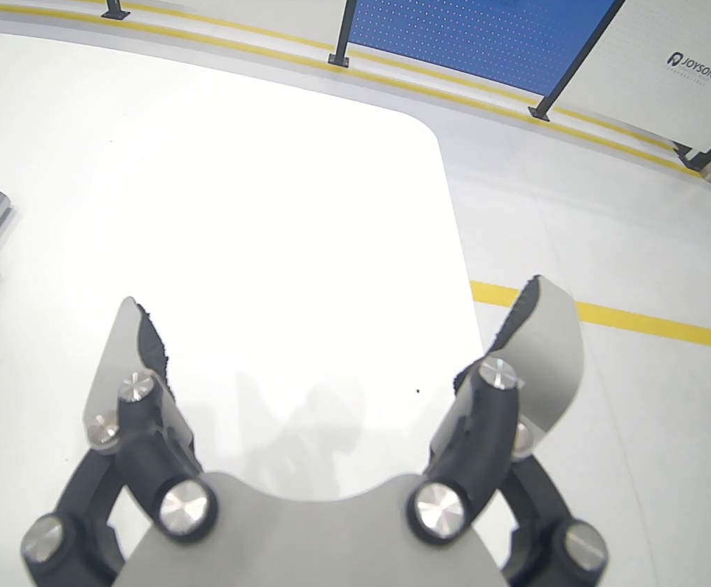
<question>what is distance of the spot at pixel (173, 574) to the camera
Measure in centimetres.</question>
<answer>The depth is 4.9 cm.</answer>
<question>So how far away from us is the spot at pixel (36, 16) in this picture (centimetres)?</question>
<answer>About 165.8 cm from the camera.</answer>
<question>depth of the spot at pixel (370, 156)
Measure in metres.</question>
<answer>0.363 m.</answer>
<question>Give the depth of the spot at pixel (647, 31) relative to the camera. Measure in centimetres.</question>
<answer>Roughly 186.5 cm from the viewpoint.</answer>
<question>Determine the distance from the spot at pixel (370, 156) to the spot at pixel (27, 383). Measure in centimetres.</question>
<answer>About 34.7 cm.</answer>
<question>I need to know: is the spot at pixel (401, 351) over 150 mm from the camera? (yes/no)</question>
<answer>yes</answer>
